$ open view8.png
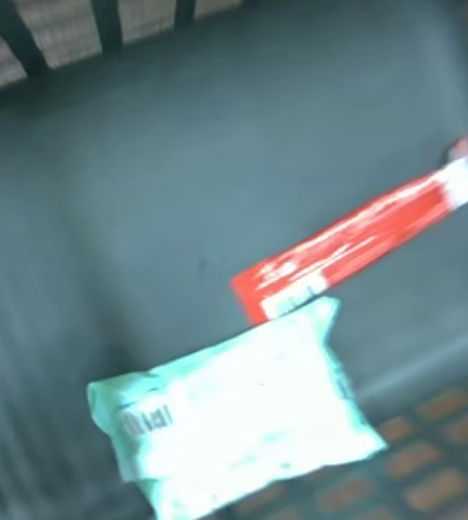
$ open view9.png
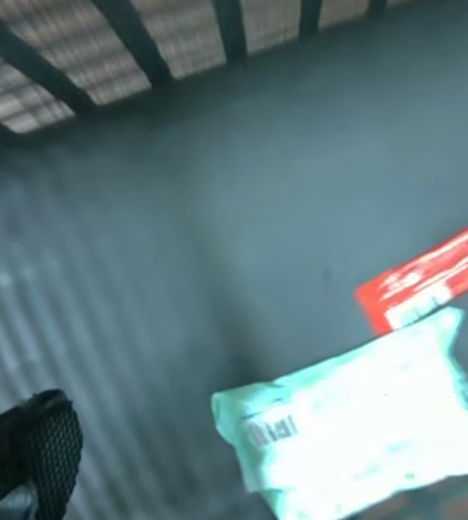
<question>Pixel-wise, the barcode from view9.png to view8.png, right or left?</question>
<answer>left</answer>
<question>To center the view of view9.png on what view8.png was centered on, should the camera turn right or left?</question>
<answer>right</answer>
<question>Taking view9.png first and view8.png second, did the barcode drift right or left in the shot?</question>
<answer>left</answer>
